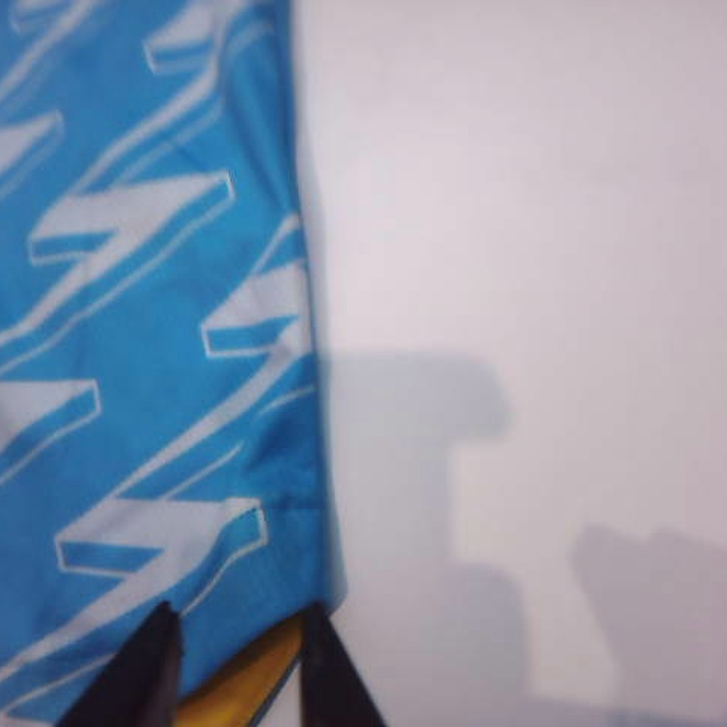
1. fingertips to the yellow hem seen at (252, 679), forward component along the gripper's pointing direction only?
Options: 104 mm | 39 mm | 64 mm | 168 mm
64 mm
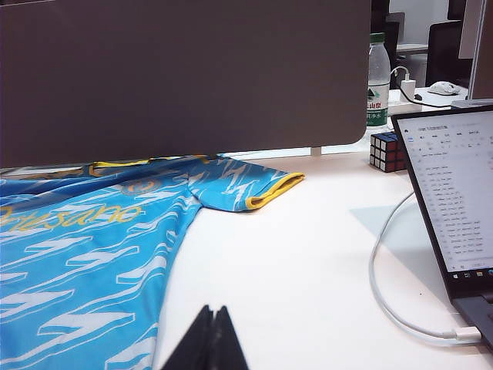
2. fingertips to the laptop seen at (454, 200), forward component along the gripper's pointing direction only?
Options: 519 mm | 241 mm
241 mm
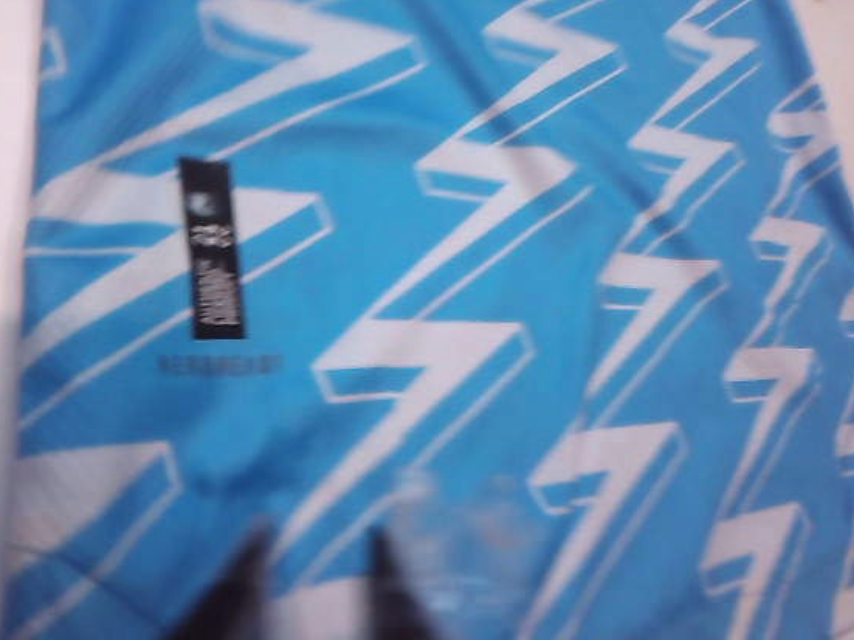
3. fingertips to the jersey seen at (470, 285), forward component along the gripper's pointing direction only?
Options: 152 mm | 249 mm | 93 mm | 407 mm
152 mm
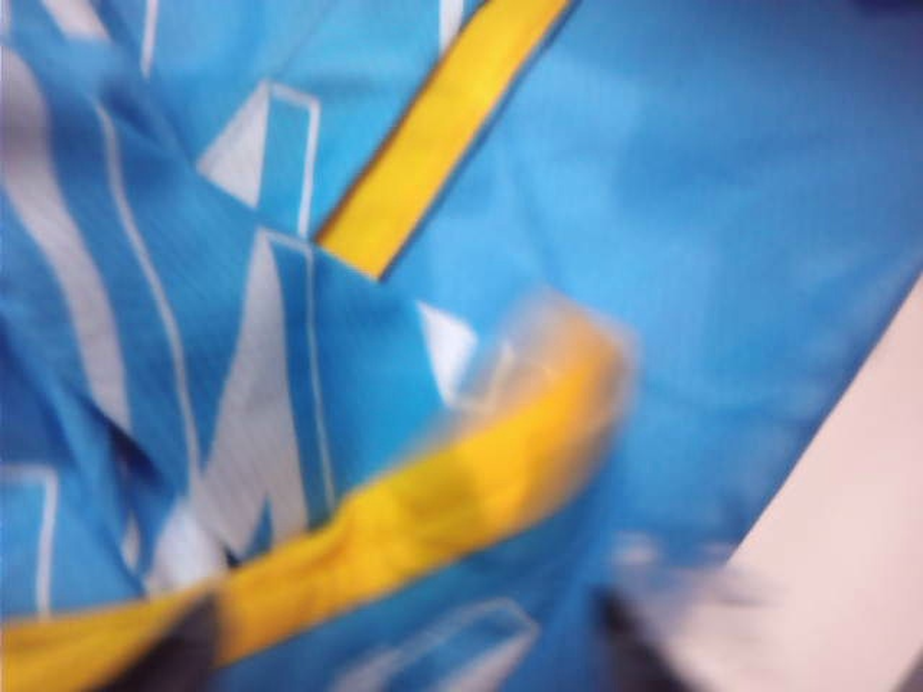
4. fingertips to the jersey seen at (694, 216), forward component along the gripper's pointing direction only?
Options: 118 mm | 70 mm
118 mm
